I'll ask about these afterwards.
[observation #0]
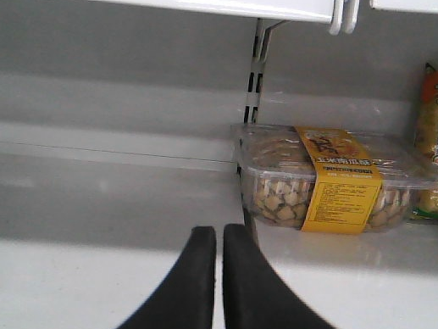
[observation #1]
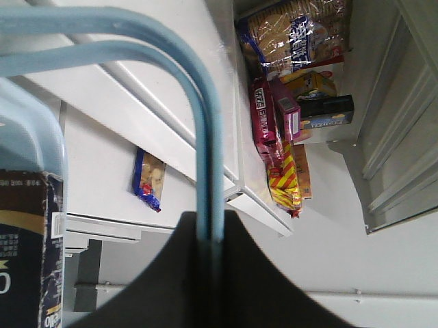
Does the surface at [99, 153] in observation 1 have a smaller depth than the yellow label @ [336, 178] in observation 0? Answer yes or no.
No

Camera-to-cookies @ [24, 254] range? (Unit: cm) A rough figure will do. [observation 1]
20 cm

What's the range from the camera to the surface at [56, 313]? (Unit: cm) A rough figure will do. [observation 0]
38 cm

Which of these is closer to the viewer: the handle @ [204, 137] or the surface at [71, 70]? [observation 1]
The handle @ [204, 137]

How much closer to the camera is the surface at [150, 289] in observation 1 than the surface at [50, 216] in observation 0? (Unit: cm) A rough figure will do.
43 cm

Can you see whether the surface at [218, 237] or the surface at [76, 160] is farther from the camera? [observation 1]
The surface at [76, 160]

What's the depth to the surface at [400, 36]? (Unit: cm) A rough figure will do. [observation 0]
56 cm

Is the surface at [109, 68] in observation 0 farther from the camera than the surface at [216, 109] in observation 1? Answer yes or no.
Yes

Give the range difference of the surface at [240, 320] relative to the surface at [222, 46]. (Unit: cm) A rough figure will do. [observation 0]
-49 cm

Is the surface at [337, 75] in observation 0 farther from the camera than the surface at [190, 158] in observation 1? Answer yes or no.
Yes

